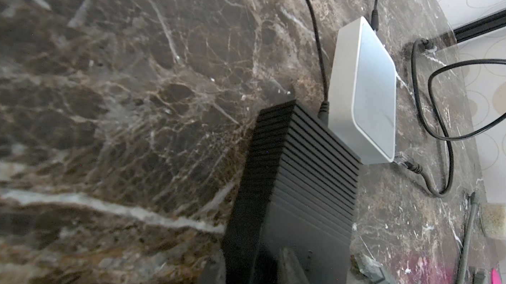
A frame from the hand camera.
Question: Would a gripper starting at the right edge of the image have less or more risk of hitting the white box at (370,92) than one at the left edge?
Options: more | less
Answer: more

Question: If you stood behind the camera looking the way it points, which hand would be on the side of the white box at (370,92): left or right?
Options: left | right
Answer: right

